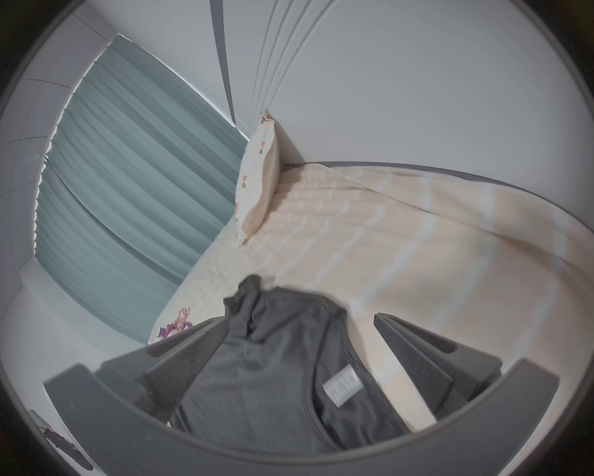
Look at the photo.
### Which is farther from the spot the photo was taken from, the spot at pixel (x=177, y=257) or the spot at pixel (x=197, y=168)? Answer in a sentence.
That would be the spot at pixel (x=177, y=257).

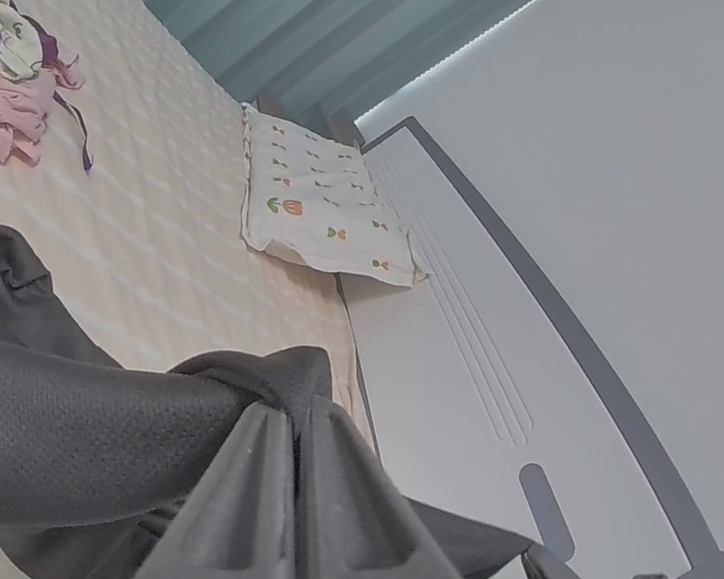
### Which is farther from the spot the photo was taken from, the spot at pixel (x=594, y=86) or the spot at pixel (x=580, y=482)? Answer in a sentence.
That would be the spot at pixel (x=594, y=86).

